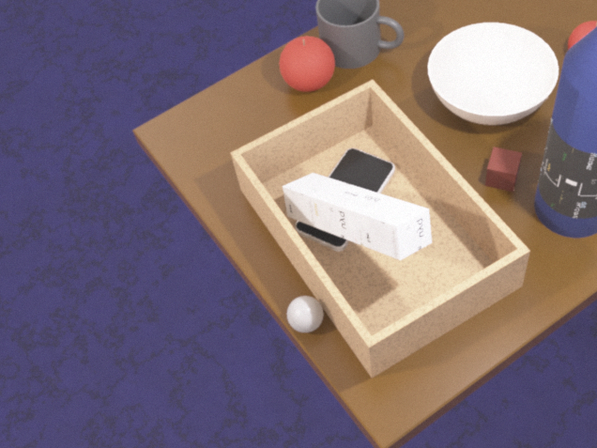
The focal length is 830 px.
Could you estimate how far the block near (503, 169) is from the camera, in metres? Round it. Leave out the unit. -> 0.98
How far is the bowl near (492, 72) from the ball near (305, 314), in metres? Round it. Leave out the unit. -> 0.44
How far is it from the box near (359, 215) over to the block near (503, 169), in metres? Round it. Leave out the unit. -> 0.21
